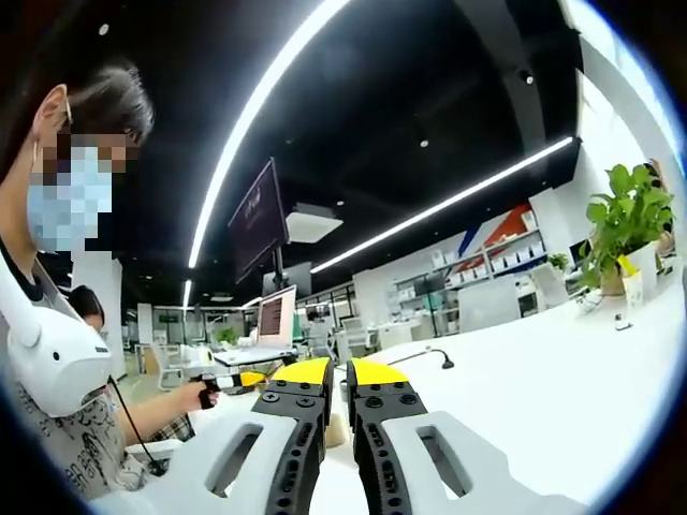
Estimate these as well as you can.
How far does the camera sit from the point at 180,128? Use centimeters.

168 cm

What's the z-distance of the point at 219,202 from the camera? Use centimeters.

307 cm

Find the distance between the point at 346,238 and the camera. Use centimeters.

494 cm

